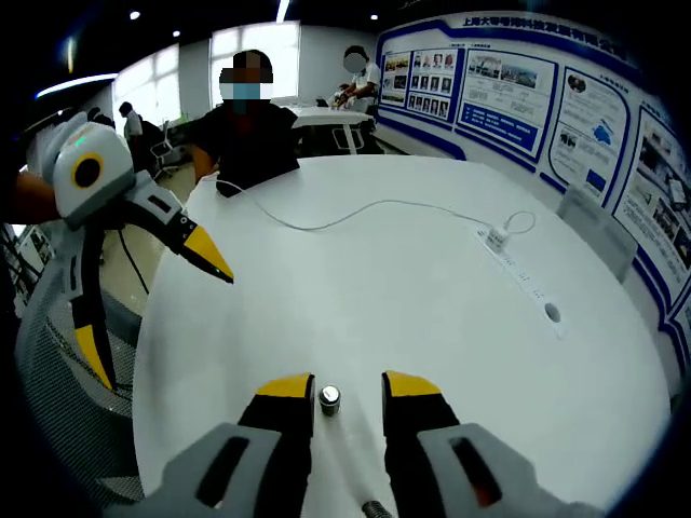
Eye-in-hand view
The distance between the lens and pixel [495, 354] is 21.4 cm.
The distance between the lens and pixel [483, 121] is 177.0 cm.
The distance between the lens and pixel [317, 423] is 16.3 cm.
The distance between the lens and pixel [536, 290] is 29.2 cm.
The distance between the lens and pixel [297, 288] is 27.4 cm.
